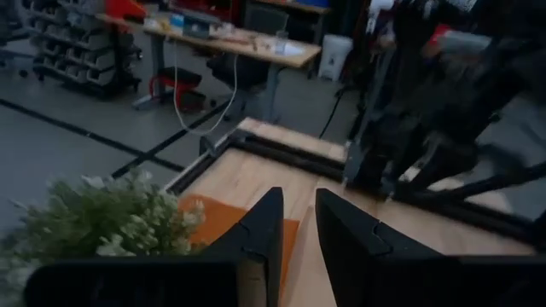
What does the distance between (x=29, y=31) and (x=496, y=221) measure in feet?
12.91

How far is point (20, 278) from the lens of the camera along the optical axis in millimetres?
206

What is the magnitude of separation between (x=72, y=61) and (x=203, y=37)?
148.5 centimetres

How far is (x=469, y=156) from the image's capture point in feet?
1.05

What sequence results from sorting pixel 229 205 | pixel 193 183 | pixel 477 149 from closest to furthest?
pixel 477 149 < pixel 229 205 < pixel 193 183

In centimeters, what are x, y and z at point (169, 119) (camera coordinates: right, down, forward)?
(-102.0, -35.2, 266.6)

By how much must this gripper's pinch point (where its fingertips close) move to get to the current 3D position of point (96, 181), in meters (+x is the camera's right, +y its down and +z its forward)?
(-0.184, 0.005, 0.158)

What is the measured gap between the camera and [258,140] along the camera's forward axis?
777 mm

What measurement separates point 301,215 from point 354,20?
15.821 ft

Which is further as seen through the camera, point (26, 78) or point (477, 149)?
point (26, 78)

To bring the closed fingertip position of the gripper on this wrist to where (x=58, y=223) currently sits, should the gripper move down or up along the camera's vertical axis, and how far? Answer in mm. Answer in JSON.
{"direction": "down", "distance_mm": 38}

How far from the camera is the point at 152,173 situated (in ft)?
6.46

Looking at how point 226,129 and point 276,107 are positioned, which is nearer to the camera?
point 226,129

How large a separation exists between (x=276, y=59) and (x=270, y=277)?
7.129ft

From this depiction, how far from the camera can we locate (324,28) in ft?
15.54

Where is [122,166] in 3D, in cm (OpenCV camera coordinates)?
(-110.0, 7.6, 198.3)

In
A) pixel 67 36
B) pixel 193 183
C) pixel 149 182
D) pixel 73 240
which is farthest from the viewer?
pixel 67 36

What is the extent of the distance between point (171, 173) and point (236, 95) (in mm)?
1314

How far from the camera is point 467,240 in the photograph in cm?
57.9

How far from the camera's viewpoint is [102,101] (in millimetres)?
2802

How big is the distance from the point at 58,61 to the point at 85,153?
1444 mm

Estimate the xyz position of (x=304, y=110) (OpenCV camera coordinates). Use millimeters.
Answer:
(369, -562, 3394)

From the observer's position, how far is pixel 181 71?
2814mm

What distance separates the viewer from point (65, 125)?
2321 millimetres

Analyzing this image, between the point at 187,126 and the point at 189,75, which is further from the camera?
the point at 189,75

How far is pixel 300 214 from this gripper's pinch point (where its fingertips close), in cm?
47.4

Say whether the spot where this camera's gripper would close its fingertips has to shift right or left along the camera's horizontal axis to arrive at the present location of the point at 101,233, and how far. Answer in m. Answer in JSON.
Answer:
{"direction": "left", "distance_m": 0.155}
